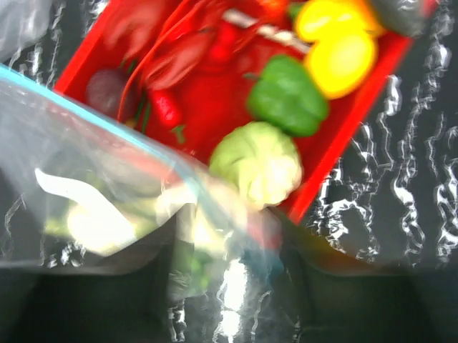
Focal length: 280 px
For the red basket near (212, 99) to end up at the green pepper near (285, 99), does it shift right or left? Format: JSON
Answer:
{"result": "right"}
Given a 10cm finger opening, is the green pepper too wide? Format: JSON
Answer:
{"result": false}
